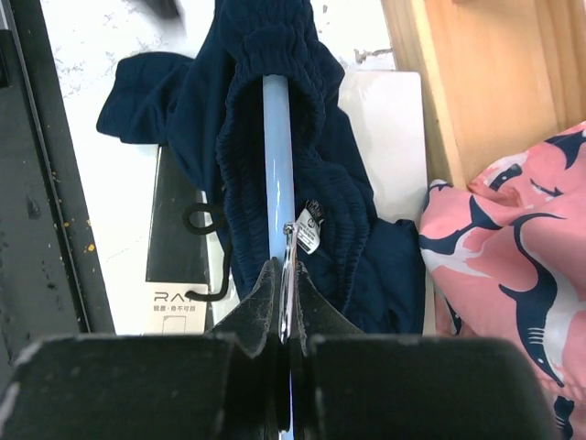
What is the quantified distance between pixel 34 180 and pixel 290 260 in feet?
1.01

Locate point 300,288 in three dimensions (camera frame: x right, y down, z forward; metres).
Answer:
(0.003, 0.021, 0.110)

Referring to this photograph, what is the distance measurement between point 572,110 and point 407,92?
0.25m

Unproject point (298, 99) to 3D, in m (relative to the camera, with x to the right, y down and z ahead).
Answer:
(0.004, -0.058, 0.171)

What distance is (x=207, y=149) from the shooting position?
0.977 ft

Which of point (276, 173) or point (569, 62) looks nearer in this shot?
point (276, 173)

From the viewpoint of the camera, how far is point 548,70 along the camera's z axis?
0.47 m

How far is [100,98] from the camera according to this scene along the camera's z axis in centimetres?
34.0

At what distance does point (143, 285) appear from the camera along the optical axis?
13.73 inches

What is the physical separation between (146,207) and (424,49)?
0.33 metres

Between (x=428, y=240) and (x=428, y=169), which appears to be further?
(x=428, y=169)

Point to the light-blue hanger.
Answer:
(275, 165)

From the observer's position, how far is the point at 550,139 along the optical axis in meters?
0.45

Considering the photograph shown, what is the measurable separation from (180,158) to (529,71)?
45.5 centimetres

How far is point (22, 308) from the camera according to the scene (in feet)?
1.06

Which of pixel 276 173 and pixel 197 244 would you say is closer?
pixel 276 173

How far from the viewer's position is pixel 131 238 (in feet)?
1.14

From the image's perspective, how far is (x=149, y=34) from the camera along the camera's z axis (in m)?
0.35
